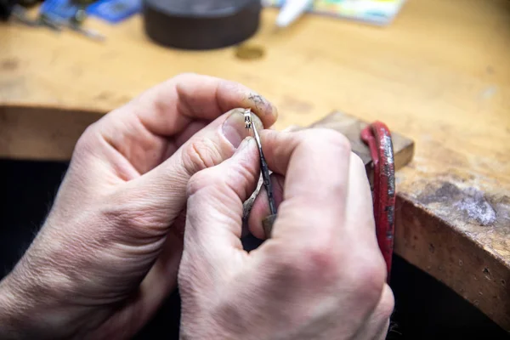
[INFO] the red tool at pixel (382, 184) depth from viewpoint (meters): 0.393
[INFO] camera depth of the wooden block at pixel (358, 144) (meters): 0.431
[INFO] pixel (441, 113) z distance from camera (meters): 0.500
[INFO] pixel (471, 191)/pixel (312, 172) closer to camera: pixel (312, 172)
